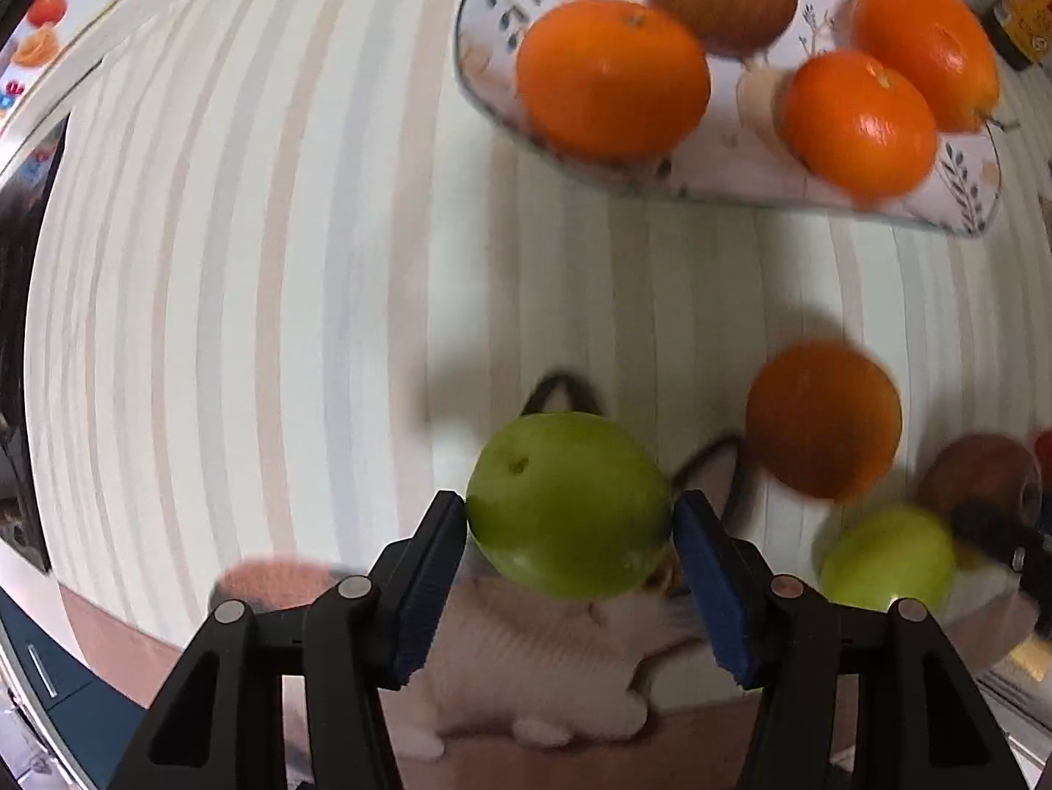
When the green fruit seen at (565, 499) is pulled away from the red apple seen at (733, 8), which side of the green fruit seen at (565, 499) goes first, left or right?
left
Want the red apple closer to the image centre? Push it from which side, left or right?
right
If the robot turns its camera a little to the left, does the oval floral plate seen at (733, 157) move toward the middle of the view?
no
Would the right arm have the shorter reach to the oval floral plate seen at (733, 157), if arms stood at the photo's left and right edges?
yes
